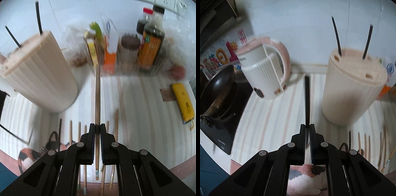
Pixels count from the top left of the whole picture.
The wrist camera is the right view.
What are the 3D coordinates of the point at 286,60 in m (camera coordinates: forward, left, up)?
(0.255, 0.036, 0.110)

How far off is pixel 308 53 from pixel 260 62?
210 mm

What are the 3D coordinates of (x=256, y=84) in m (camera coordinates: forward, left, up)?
(0.301, 0.146, 0.050)

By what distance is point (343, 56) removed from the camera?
6.42 inches

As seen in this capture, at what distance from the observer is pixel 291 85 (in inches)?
15.68

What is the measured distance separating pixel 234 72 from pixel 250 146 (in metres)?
0.309

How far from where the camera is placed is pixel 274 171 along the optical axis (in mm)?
43

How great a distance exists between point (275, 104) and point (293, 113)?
0.088 m

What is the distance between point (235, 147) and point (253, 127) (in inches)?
4.92

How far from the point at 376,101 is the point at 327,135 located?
272 millimetres

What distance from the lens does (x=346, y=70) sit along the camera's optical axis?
136 millimetres

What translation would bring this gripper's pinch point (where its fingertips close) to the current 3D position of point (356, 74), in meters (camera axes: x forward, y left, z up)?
(0.001, -0.085, 0.083)

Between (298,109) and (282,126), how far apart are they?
3.15 inches

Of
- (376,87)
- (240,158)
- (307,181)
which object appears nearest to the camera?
(376,87)

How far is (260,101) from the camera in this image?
0.371m

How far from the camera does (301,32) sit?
0.939 feet

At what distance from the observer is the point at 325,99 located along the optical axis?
0.244 m

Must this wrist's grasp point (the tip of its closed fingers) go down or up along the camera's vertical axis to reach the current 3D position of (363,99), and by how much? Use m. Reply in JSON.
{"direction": "up", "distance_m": 0.041}

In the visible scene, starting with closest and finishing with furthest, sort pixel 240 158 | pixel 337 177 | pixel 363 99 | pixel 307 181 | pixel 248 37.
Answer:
pixel 337 177
pixel 363 99
pixel 307 181
pixel 240 158
pixel 248 37

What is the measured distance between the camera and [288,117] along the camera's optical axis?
0.313 metres

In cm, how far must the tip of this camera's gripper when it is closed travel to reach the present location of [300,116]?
18.1

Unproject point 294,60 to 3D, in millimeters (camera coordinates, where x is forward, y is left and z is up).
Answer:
(400, 17, 174)

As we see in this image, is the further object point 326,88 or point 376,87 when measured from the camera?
point 326,88

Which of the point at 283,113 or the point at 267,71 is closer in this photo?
the point at 267,71

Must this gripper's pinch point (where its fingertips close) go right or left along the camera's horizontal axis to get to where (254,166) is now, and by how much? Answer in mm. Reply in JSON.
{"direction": "left", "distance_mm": 46}

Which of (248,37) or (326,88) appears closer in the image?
(326,88)

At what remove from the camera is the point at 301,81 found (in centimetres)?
40.6
